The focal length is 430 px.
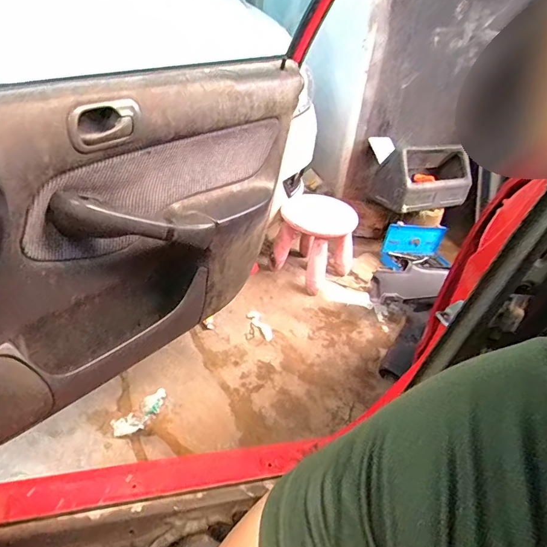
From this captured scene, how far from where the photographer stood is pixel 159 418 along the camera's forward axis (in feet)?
3.757

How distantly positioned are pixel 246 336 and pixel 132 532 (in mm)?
789

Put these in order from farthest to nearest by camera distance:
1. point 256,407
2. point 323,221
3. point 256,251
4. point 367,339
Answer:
point 323,221
point 367,339
point 256,407
point 256,251

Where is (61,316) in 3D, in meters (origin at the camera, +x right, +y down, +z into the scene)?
(-0.374, 0.077, 0.755)

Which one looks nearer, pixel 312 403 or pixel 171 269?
pixel 171 269

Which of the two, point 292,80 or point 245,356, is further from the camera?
point 245,356

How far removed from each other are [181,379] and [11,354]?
638mm

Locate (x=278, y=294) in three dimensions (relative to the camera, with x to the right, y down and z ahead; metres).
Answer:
(0.021, 0.082, 1.659)

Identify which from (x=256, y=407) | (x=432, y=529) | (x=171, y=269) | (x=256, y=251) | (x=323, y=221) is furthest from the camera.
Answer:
(x=323, y=221)

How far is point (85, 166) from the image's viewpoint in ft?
2.126

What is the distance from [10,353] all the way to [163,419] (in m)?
0.564

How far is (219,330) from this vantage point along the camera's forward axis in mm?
1443

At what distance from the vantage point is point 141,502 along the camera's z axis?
0.691m

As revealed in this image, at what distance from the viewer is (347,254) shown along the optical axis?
5.811ft

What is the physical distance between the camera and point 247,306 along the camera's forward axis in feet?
5.162

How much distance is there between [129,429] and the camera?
1100mm

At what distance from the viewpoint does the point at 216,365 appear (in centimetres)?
133.0

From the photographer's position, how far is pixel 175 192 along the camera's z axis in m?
0.818

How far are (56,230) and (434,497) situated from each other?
0.650 m

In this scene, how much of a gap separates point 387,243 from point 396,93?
2.206 ft

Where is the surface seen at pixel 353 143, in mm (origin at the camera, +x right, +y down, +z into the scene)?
(381, -616, 2028)

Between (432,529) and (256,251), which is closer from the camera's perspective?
(432,529)

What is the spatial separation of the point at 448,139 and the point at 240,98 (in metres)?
1.711
